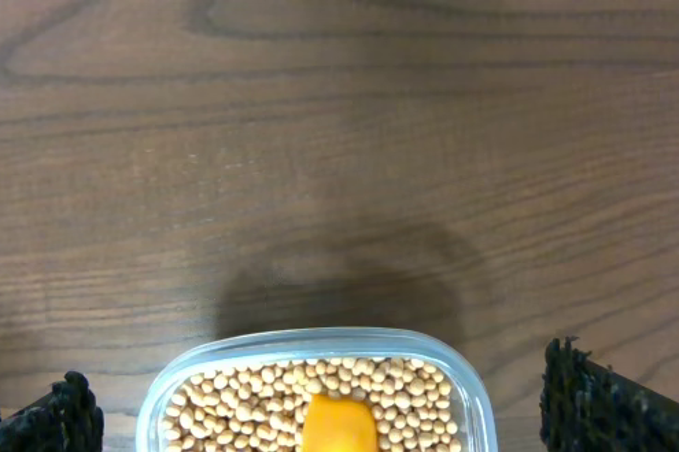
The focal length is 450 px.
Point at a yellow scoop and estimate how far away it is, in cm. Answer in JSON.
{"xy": [340, 449], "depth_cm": 19.0}
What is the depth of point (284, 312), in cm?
26.9
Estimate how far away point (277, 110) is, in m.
0.27
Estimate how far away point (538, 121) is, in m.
0.26
